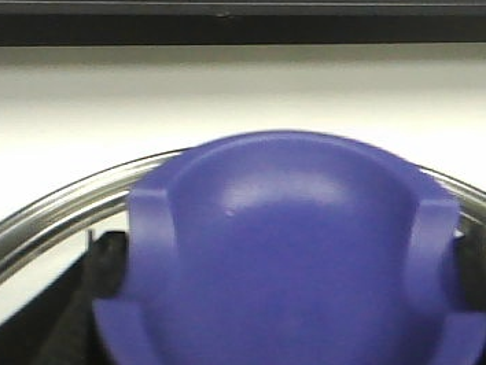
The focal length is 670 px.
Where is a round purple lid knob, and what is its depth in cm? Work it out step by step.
Pixel: (287, 310)
Opposite edges: (120, 288), (459, 288)
Apparent size = 459 - 120 = 339 px
True size ≈ 5.3 cm
Distance = focal length * true size / apparent size = 670 * 5.3 / 339 = 10.5 cm
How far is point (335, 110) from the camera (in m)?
0.442
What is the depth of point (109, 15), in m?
0.323
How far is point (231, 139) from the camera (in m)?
0.126
